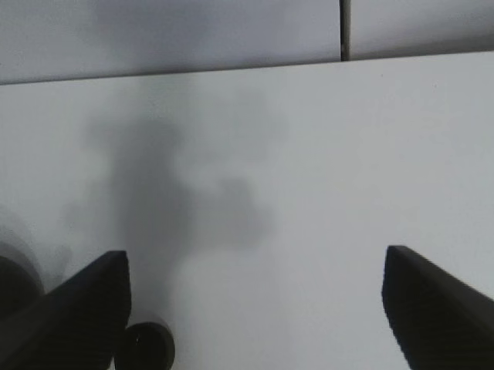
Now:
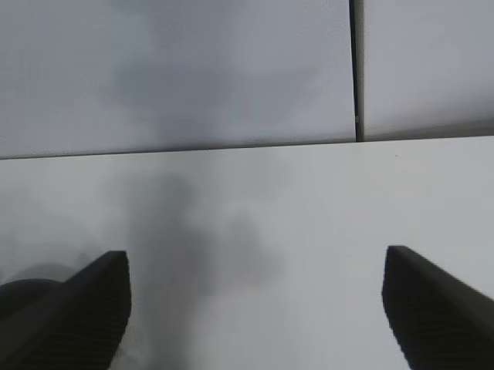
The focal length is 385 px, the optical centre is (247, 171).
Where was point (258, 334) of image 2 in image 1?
[244, 248]
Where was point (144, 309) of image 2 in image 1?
[129, 228]
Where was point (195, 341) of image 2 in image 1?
[181, 256]
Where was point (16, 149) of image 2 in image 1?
out of view
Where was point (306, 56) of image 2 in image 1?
out of view
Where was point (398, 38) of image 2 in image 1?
out of view
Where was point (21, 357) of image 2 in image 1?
on the gripper
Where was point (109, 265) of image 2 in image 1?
on the gripper
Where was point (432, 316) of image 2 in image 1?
on the gripper
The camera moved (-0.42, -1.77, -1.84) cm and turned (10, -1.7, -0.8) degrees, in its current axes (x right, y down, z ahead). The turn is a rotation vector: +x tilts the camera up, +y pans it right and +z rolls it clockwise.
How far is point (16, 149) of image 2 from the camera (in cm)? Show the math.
In image 1: out of view, so can't triangulate
Depth ≈ 53.7 cm
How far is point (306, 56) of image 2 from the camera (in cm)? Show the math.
In image 1: out of view, so can't triangulate
Depth ≈ 39.0 cm
